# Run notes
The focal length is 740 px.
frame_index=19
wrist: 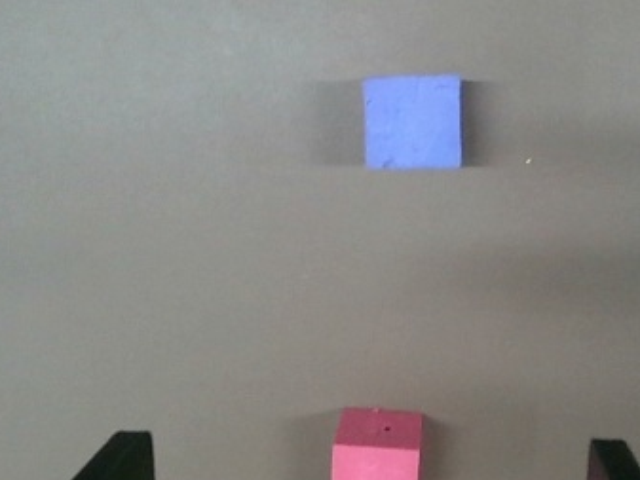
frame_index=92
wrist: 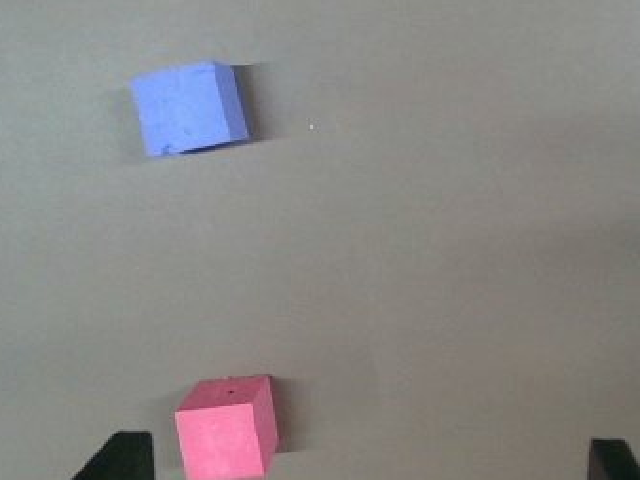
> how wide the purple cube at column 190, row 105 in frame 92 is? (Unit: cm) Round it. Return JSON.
{"value_cm": 8}
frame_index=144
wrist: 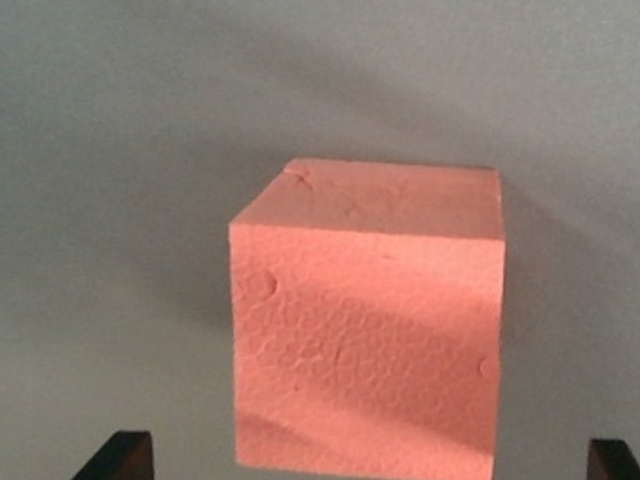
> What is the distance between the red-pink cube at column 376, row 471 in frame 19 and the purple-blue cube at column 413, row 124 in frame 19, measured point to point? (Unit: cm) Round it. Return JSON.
{"value_cm": 24}
